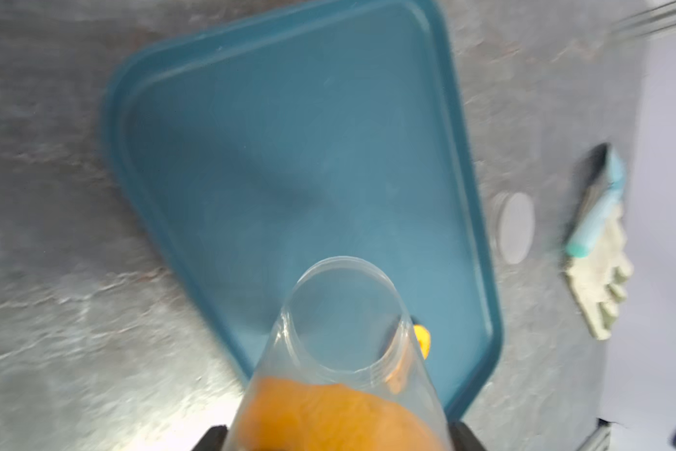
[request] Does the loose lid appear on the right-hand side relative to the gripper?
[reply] yes
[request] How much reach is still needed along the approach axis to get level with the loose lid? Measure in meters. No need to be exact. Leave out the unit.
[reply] 0.23
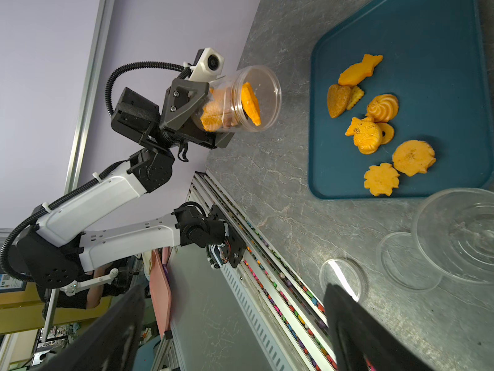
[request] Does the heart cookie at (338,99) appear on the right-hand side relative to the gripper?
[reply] yes
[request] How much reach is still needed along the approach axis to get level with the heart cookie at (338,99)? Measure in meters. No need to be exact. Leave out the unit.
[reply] 0.30
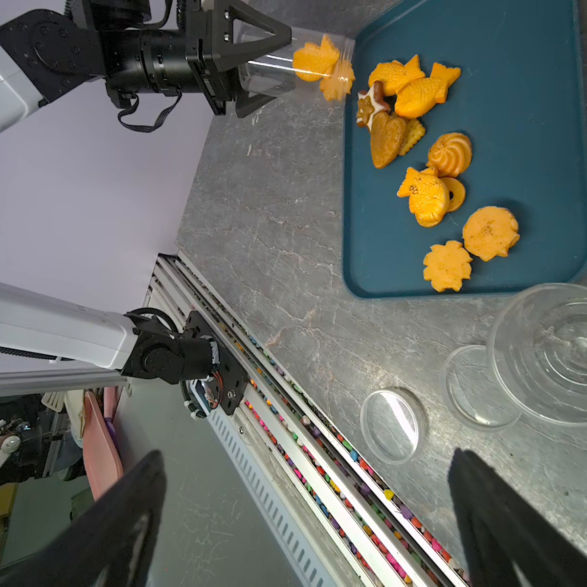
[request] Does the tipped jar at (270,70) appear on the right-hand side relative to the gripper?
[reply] no
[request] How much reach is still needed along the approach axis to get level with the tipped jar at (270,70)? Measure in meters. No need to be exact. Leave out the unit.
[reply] 0.32
